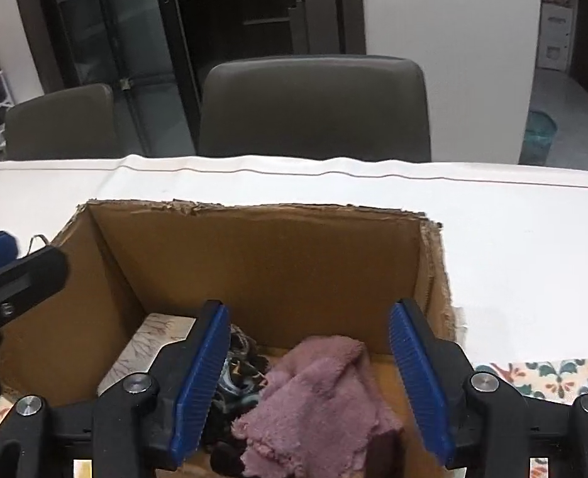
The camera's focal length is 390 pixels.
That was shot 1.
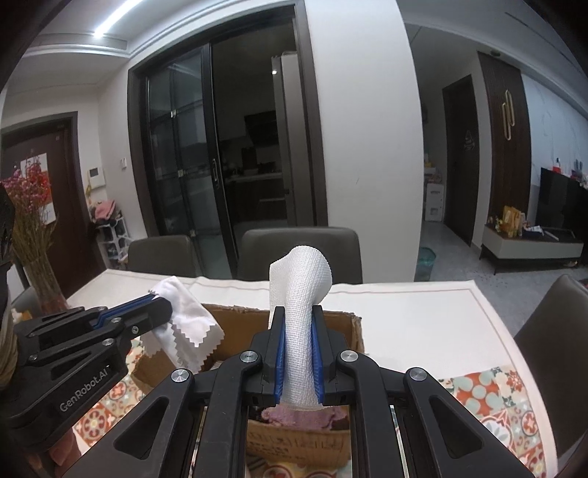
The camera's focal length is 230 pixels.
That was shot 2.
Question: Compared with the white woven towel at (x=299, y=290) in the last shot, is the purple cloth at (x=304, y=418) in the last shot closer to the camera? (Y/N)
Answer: N

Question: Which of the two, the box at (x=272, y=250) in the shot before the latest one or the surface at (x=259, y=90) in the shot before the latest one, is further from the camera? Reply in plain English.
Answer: Comparing how far the box at (x=272, y=250) in the shot before the latest one and the surface at (x=259, y=90) in the shot before the latest one are from the camera, the farther is the surface at (x=259, y=90) in the shot before the latest one.

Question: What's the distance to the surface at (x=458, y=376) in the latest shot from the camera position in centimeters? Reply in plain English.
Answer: The picture puts the surface at (x=458, y=376) in the latest shot at a depth of 26.7 cm.

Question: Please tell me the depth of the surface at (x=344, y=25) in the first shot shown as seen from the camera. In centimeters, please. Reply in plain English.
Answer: The surface at (x=344, y=25) in the first shot shown has a depth from the camera of 113.2 cm.

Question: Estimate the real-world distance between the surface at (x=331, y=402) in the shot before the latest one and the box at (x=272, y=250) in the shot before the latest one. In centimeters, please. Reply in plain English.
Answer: The 3D distance between the surface at (x=331, y=402) in the shot before the latest one and the box at (x=272, y=250) in the shot before the latest one comes to 10.7 cm.

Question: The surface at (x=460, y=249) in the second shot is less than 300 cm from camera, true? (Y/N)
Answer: Y

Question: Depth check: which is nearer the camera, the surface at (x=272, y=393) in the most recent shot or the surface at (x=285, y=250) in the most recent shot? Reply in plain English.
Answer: In the depth comparison of the surface at (x=272, y=393) in the most recent shot and the surface at (x=285, y=250) in the most recent shot, the closer one is the surface at (x=272, y=393) in the most recent shot.

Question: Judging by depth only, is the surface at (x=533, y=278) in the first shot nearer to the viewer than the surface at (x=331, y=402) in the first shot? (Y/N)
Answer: N

